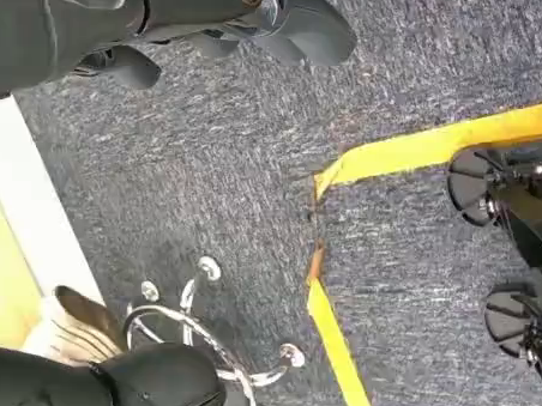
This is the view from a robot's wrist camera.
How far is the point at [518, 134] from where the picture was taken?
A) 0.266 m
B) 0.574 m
B
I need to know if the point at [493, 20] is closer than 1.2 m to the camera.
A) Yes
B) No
A
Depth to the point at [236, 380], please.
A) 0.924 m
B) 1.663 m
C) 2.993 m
A
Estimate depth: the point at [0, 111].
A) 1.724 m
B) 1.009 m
B
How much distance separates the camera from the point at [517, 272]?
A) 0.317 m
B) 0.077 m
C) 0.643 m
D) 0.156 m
C
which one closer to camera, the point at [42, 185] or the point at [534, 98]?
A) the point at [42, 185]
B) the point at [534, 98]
B
